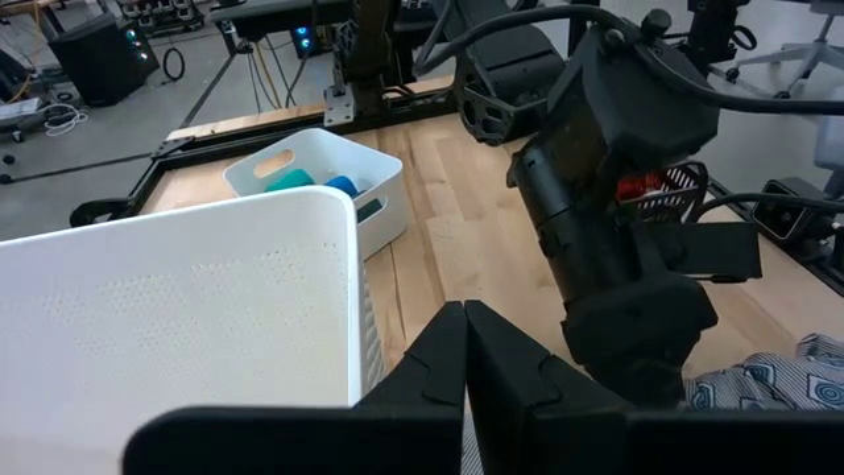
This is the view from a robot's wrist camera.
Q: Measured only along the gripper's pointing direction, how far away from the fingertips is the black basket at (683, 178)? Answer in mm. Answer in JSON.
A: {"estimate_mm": 344}
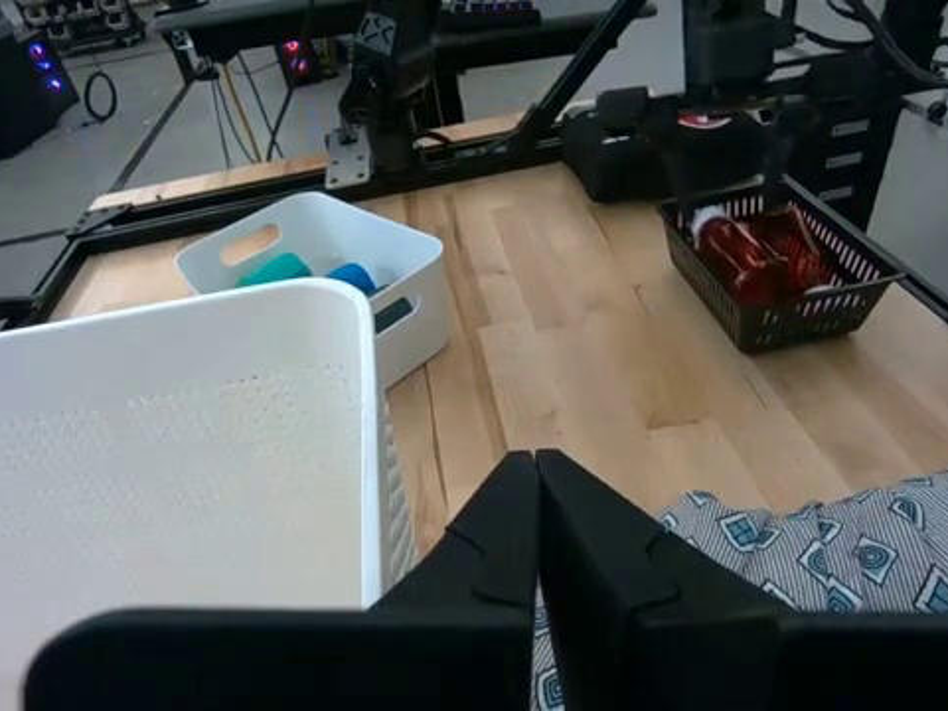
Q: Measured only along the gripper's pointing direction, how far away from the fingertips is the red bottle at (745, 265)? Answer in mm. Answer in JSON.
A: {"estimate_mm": 331}
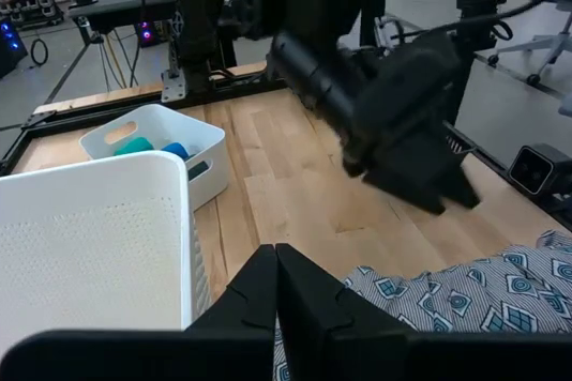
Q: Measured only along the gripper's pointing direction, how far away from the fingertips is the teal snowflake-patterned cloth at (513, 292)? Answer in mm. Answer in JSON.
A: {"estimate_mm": 102}
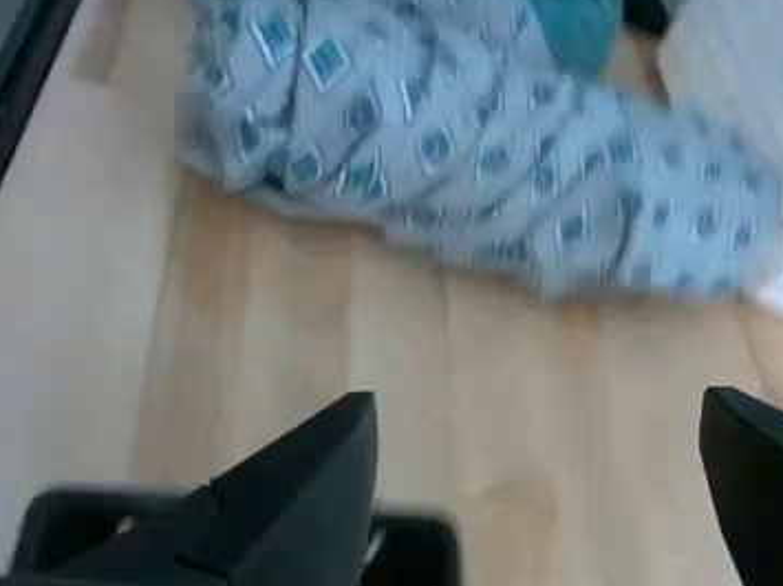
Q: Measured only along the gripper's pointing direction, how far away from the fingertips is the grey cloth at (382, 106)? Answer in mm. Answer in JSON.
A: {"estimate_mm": 196}
